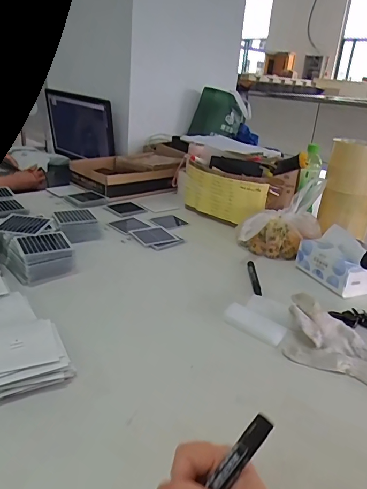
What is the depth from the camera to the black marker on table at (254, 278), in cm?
75.7
